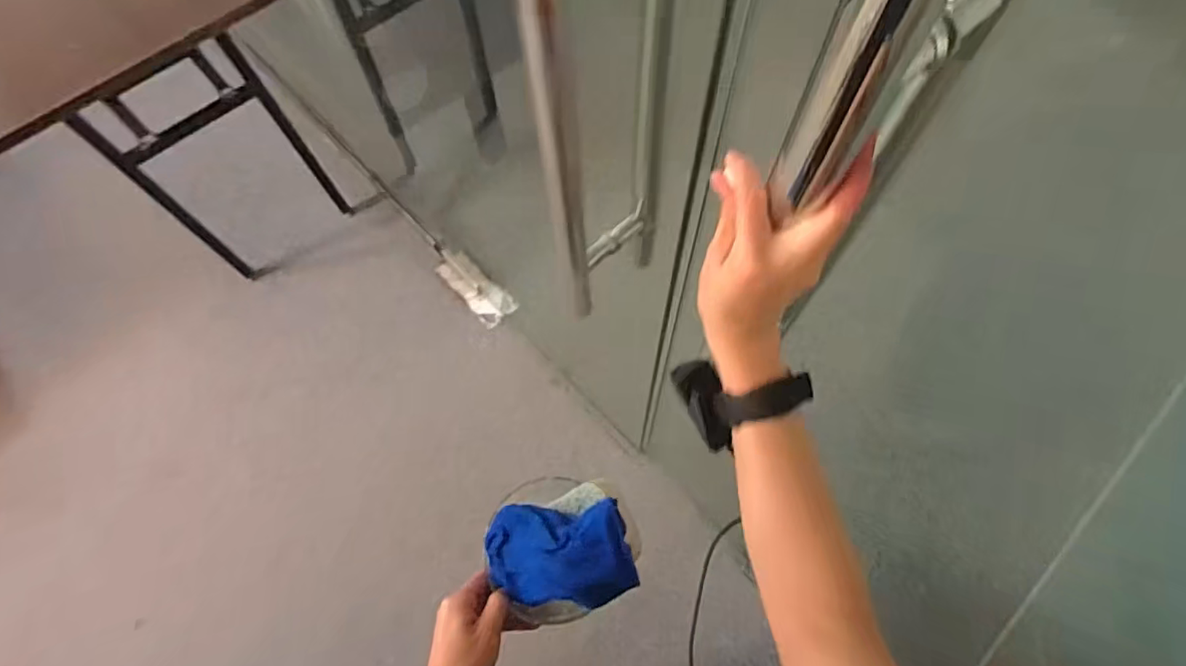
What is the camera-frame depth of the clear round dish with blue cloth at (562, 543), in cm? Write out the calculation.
Edges: (484, 548), (640, 548)
Physical span across the view ≈ 13.5 cm
Span in pixels = 640 - 484 = 156 px
Focal length ≈ 580 px
Distance = focal length * physical span / span in pixels = 580 * 13.5 / 156 = 50.2 cm
